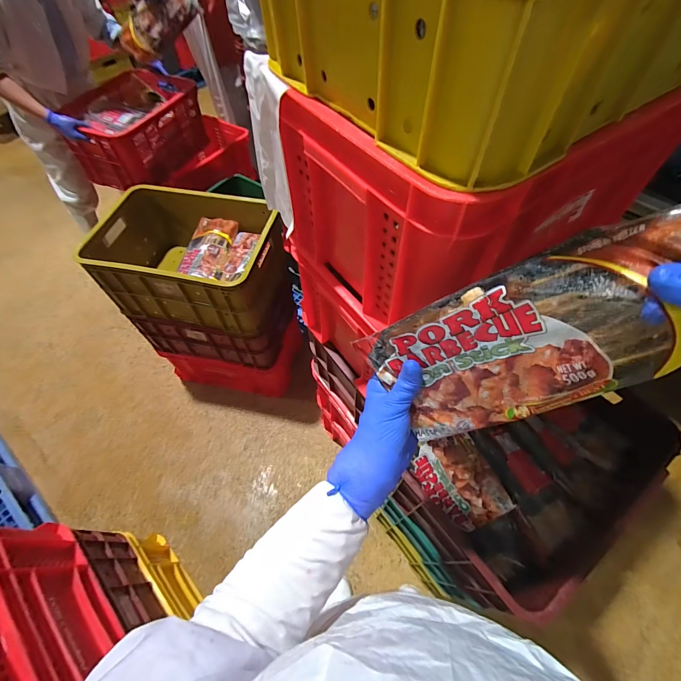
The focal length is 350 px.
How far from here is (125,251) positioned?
3.826 ft

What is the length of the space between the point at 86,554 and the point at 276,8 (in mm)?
1094

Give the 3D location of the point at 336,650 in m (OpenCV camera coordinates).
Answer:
(-0.003, 0.201, 0.225)

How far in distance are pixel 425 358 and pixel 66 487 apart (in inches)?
63.39

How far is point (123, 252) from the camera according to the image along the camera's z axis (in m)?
1.159

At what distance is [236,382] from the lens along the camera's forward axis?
150.5cm

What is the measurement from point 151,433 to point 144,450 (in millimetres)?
72

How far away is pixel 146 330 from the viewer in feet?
4.059

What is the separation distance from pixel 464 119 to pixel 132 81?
1.886 meters

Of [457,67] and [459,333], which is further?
[459,333]

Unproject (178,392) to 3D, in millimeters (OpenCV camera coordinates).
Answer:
(-722, 233, 1550)

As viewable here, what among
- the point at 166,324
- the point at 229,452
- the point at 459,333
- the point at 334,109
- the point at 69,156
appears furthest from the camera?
the point at 69,156

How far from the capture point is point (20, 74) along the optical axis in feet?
4.011

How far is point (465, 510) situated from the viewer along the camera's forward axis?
64.3cm

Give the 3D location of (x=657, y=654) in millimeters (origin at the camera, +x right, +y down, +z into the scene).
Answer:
(974, 965, 1067)

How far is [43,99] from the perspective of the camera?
4.509ft

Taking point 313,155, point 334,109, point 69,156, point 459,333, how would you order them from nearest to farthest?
point 459,333 < point 334,109 < point 313,155 < point 69,156

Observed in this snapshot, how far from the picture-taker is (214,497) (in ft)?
4.318

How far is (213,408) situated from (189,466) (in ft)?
0.815

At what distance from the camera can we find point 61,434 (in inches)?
58.69

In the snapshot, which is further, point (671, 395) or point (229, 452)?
point (671, 395)

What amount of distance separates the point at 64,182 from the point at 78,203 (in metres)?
0.107

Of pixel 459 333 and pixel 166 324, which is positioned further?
pixel 166 324
